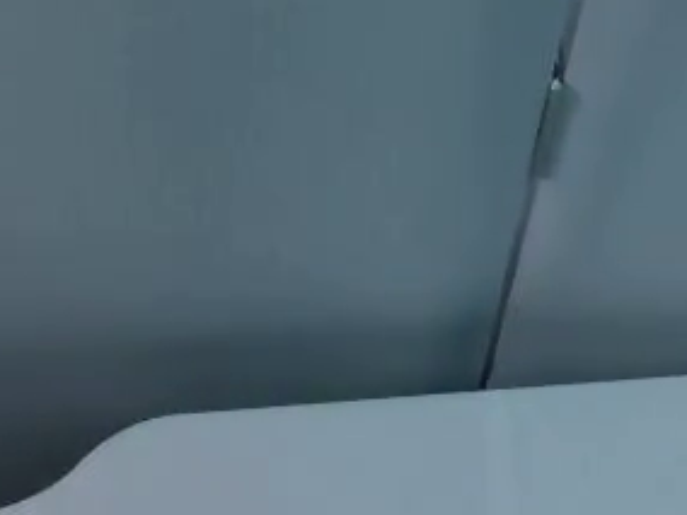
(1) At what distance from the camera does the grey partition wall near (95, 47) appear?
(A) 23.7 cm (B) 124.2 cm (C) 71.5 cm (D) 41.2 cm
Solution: (D)
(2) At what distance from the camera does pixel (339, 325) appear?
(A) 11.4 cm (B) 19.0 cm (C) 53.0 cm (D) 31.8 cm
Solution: (C)
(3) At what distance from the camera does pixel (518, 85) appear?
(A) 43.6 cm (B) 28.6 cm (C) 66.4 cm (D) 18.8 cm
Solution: (A)
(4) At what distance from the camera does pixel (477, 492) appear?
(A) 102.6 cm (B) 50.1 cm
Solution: (B)
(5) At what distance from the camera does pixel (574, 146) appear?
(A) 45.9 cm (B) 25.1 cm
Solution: (A)
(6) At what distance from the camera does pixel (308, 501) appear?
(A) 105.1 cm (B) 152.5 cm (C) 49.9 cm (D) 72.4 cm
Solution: (C)
